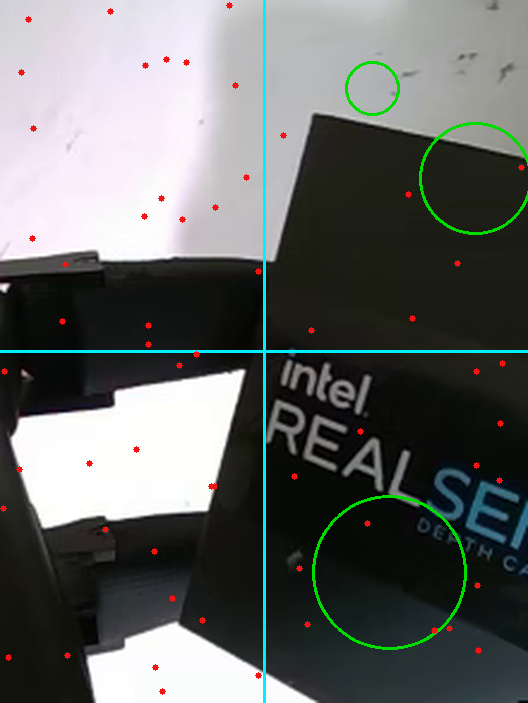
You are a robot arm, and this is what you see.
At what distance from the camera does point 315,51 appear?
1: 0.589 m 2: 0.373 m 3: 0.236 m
2: 0.373 m
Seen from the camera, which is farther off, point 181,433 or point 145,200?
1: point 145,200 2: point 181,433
1: point 145,200
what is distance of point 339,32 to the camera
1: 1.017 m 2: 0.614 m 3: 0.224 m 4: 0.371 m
4: 0.371 m
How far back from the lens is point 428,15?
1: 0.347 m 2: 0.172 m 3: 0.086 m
1: 0.347 m
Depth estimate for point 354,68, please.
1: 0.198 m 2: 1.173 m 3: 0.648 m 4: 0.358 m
4: 0.358 m
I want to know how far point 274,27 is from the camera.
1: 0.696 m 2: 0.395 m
2: 0.395 m
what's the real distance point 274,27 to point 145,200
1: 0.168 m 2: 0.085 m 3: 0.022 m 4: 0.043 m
2: 0.085 m
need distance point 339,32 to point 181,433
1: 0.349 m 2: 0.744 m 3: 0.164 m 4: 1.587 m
3: 0.164 m
